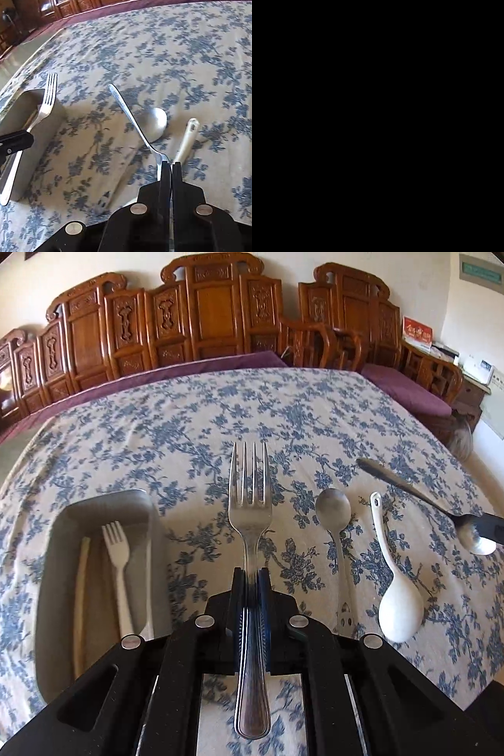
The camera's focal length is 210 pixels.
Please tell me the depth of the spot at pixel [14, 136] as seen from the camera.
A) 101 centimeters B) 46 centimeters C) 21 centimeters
C) 21 centimeters
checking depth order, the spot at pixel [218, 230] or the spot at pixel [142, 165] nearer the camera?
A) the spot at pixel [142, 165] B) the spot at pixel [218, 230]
B) the spot at pixel [218, 230]
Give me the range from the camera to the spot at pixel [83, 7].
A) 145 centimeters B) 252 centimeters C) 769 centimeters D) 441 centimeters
A) 145 centimeters
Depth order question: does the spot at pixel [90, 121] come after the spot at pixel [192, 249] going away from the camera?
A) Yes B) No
A) Yes
